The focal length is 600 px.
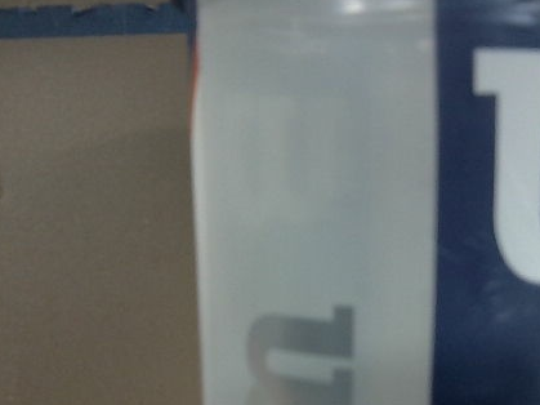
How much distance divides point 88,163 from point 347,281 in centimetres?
11.3

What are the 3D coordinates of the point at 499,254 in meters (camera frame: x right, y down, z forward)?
(0.046, 0.010, 0.116)

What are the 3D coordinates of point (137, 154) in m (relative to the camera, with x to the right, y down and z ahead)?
(-0.041, -0.015, 0.193)

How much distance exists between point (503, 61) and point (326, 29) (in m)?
0.035

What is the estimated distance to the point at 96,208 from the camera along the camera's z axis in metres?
0.192

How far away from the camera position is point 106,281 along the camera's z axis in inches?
7.49

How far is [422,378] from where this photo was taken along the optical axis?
0.110 meters

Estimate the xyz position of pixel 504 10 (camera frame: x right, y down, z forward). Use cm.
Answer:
(4.5, -3.7, 11.4)

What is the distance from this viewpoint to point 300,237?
11.1 centimetres

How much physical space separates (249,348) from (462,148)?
0.182ft

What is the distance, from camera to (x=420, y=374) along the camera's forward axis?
11.0 centimetres

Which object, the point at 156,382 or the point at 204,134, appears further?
the point at 156,382

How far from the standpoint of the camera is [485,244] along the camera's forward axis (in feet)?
0.373

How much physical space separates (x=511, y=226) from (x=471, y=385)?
0.108 ft

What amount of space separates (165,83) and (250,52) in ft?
0.280

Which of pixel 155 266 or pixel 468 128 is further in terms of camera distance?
pixel 155 266

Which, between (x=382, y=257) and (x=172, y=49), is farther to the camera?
(x=172, y=49)

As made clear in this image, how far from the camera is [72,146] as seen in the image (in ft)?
0.635

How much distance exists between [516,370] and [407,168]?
0.051 metres

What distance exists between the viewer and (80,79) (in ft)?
0.640

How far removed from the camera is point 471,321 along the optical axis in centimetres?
11.3
